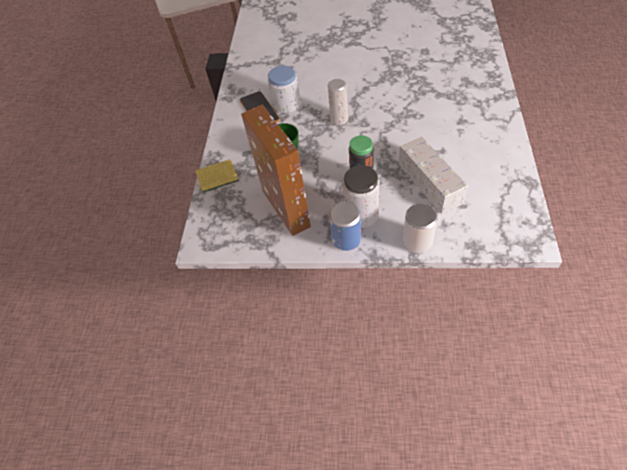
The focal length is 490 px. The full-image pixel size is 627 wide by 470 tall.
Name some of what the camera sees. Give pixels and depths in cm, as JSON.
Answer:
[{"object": "jar", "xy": [363, 192], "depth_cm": 112.0}, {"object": "can", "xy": [338, 102], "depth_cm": 138.1}, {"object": "box", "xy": [432, 174], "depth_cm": 122.3}]

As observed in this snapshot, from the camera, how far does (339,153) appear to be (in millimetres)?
1393

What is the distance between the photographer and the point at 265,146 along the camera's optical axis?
104.1cm

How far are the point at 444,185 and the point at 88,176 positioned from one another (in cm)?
194.0

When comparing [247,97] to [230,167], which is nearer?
[230,167]

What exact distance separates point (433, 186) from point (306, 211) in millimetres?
326

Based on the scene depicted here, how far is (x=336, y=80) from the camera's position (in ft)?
4.493

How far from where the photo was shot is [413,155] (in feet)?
4.155

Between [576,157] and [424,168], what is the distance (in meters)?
1.432

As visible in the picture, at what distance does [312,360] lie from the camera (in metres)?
1.828

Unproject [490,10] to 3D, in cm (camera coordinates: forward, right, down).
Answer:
(172.9, 64.0, -81.2)

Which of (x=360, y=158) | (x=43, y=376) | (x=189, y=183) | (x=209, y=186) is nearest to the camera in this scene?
(x=360, y=158)

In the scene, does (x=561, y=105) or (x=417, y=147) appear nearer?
(x=417, y=147)

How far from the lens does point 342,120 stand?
1441 mm

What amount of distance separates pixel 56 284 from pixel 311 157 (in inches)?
54.42

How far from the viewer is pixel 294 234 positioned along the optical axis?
4.067 ft

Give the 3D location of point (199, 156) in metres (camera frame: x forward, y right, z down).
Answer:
(2.496, -0.577, -0.399)

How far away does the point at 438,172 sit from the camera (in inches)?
48.20
